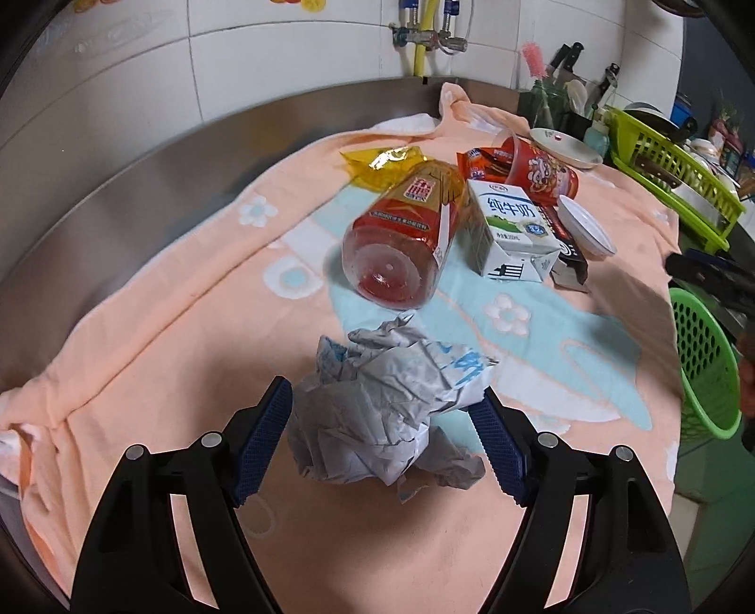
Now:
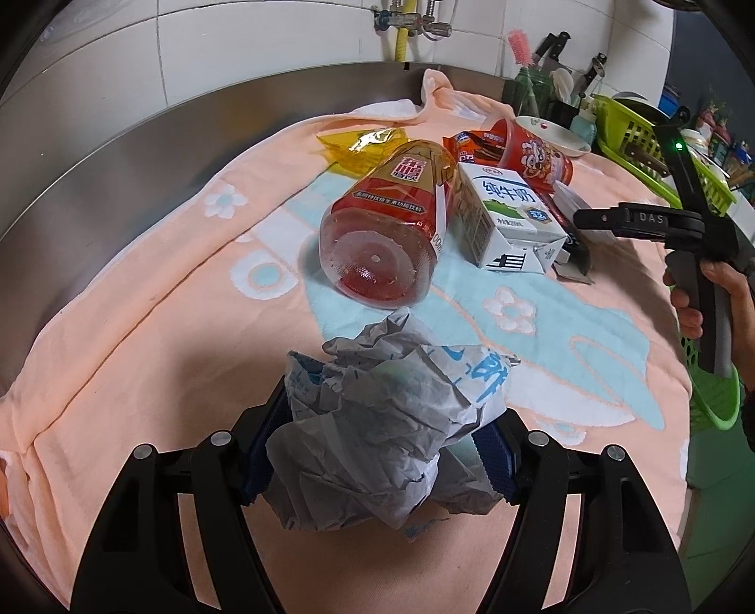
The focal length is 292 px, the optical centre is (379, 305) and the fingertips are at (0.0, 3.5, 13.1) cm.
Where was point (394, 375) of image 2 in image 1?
[399, 358]
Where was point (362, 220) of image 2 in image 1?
[377, 235]
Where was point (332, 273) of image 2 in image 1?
[352, 278]
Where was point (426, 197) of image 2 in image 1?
[431, 216]
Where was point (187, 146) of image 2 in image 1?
[221, 159]
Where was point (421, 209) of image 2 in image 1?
[426, 227]
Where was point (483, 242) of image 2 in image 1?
[485, 253]
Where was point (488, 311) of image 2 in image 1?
[486, 314]
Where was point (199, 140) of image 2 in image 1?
[232, 155]
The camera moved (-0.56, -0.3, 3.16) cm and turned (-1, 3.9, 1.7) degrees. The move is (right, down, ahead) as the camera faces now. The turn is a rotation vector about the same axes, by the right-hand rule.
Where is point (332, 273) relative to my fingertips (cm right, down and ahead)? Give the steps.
Same point in image 1: (352, 278)
Lens distortion: small
Without the rotation = (352, 278) rotated by (1, -3.9, -1.7) degrees = (331, 274)
Shift in x = 331 − 332 = -1 px, too small to triangulate
Estimated depth ≈ 16.9 cm
Right of the camera = (x − centre x) × depth ÷ focal length = (332 − 379) × 16.9 ÷ 292 = -2.7 cm
Down from the camera = (y − centre y) × depth ÷ focal length = (273 − 305) × 16.9 ÷ 292 = -1.9 cm
Offset = (right, down, depth) − fingertips = (-2.7, -1.9, 16.9) − (0.0, 3.5, 13.1) = (-2.7, -5.4, 3.8) cm
Between the fingers? no
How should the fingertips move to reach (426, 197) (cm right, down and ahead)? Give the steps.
Same point in image 1: (431, 216)
Lens distortion: small
Without the rotation = (431, 216) rotated by (1, -3.9, -1.7) degrees = (408, 210)
Shift in x = 408 − 426 = -18 px
Pixels from centre = 408 − 379 = 29 px
Depth = (focal length × move right − pixels from centre × move ahead) ÷ shift = (292 × (-0.56) − 29 × 3.16) ÷ (-18) = (-163.52 − 91.64) ÷ (-18) = -255.16 ÷ (-18) = 14.2 cm
Right of the camera ≈ 2.4 cm
Down from the camera ≈ -5.6 cm
Offset = (right, down, depth) − fingertips = (2.4, -5.6, 14.2) − (0.0, 3.5, 13.1) = (2.4, -9.1, 1.1) cm
Between the fingers? no
